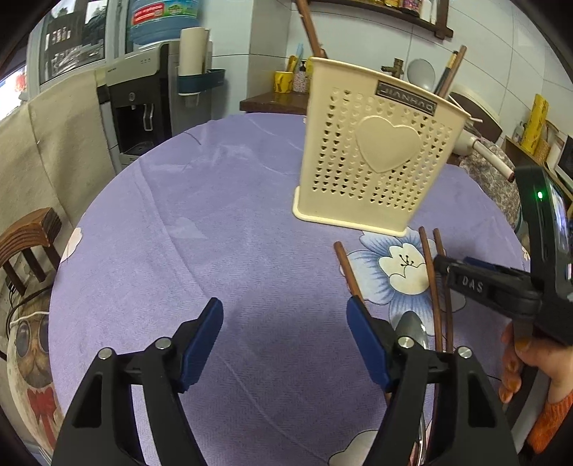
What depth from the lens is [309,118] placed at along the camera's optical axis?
151mm

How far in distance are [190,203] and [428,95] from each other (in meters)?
0.249

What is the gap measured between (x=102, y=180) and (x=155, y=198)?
2.490 feet

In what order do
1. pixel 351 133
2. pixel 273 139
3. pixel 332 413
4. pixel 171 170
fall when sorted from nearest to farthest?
pixel 332 413, pixel 351 133, pixel 171 170, pixel 273 139

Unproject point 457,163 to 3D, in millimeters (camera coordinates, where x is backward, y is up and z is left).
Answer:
(-540, 264, -582)

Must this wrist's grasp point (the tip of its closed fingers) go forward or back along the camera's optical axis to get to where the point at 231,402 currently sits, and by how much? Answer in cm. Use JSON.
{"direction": "back", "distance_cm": 2.6}

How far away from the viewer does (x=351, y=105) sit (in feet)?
0.438

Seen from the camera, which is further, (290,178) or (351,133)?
(290,178)

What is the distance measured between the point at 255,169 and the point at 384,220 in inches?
6.84

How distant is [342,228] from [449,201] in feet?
0.760

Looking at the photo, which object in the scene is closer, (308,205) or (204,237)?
(204,237)

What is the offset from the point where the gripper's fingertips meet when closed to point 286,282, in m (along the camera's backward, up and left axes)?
(-0.040, 0.003, -0.001)

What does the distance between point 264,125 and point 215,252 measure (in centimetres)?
32.4

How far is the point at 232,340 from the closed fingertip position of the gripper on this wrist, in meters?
0.048

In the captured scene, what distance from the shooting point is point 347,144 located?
0.161m

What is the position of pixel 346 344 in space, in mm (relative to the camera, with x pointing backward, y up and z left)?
(-139, -73, -43)

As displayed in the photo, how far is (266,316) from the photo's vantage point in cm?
15.0

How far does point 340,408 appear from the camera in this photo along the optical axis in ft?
0.351

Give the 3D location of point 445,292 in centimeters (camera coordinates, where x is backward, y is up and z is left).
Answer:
(-17.4, -5.1, -16.1)

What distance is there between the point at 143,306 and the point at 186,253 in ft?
0.199

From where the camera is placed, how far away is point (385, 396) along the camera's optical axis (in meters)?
0.110

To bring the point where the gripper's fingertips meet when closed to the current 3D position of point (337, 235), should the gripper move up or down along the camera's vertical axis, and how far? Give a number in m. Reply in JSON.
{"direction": "up", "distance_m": 0.041}

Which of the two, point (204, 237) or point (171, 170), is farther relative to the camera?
point (171, 170)

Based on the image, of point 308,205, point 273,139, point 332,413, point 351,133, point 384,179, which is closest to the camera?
point 332,413

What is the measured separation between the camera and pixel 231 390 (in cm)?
11.1

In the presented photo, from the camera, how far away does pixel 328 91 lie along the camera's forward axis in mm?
129

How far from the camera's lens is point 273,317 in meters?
0.150
